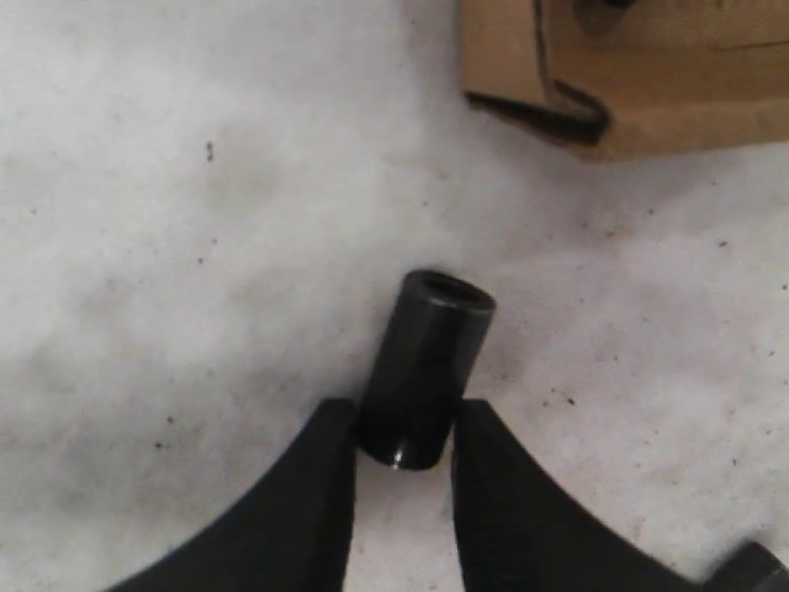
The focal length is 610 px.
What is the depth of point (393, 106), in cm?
10.7
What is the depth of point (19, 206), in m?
0.10
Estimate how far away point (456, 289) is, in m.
0.11
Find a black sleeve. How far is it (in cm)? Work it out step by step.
Position in the image: (425, 368)
Endpoints: (387, 464), (455, 278)
Size in the image = sqrt((455 - 387)^2 + (464 - 278)^2) = 198 px
Physical size: about 3.7 cm
Depth = focal length * physical size / size in the image = 610 * 3.7 / 198 = 11.4 cm
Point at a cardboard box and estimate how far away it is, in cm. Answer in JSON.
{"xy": [617, 88], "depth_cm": 8.5}
